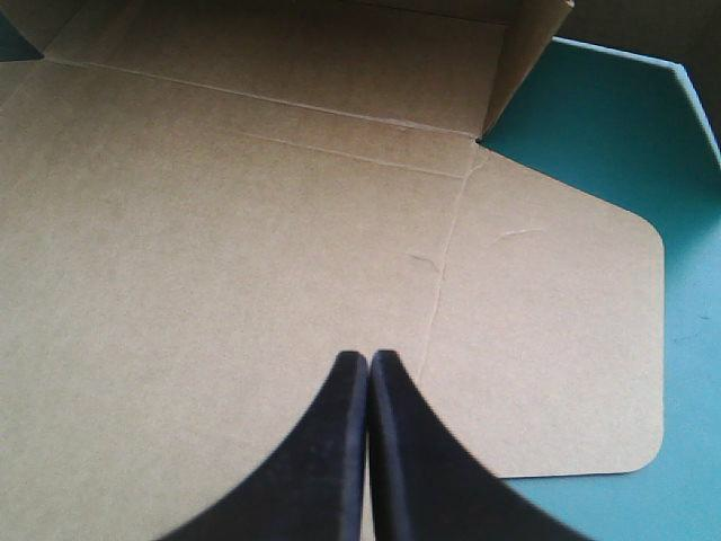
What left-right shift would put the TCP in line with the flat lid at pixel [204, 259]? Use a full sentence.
The left/right gap between the gripper fingers and the flat lid at pixel [204, 259] measures 7.7 cm to the left.

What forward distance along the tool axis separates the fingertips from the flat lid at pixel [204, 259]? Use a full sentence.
For the fingertips to be even with the flat lid at pixel [204, 259], the arm must advance 14.7 cm.

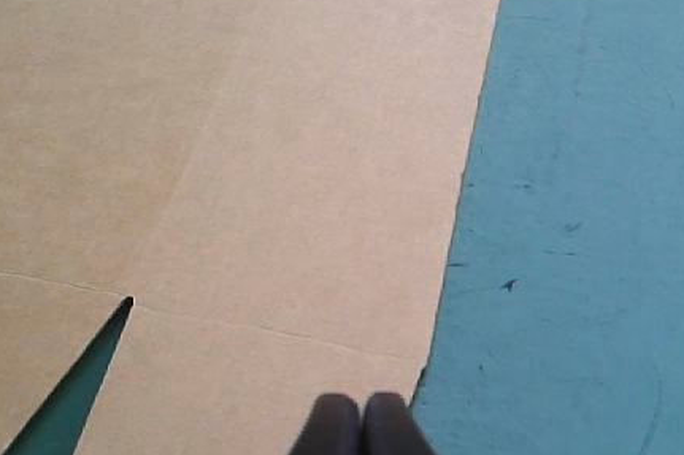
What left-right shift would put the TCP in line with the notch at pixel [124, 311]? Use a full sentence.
The left/right gap between the gripper fingers and the notch at pixel [124, 311] measures 7.6 cm to the left.

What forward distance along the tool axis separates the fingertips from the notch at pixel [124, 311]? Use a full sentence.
For the fingertips to be even with the notch at pixel [124, 311], the arm must advance 13.4 cm.

